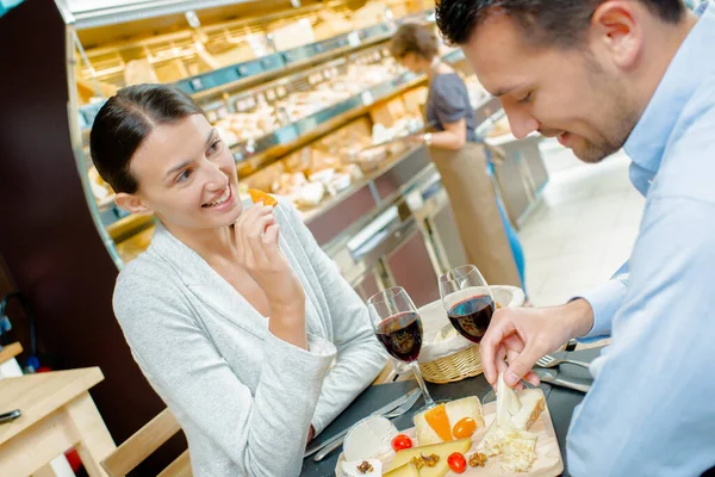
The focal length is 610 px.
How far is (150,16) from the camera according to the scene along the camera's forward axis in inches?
115

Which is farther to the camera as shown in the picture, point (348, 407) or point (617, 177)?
point (617, 177)

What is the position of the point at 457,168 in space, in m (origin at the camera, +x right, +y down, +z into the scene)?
(0.63, -0.44, 3.87)

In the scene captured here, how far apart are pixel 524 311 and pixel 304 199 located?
2.57 m

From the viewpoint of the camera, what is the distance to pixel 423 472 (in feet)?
3.15

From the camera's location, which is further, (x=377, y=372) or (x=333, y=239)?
(x=333, y=239)

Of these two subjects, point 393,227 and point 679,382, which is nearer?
point 679,382

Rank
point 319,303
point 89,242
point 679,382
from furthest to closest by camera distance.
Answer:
point 89,242, point 319,303, point 679,382

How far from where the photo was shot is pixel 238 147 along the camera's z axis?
10.5ft

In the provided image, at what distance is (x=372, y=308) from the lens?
4.16ft

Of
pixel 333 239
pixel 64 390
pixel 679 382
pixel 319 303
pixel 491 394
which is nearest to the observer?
pixel 679 382

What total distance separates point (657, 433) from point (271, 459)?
81cm

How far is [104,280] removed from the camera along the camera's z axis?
2717mm

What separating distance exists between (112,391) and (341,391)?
195 cm

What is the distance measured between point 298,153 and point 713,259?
359 centimetres

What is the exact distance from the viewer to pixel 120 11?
2756 millimetres

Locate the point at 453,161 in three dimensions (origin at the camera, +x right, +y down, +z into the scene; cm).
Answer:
(61, -49, 386)

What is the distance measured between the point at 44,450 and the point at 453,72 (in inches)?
114

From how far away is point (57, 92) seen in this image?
8.36 feet

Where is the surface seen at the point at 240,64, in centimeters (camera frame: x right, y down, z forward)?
(-64, -94, 332)

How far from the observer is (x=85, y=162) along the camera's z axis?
248 centimetres

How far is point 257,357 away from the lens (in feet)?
5.06

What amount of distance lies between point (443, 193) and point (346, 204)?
3.95 feet
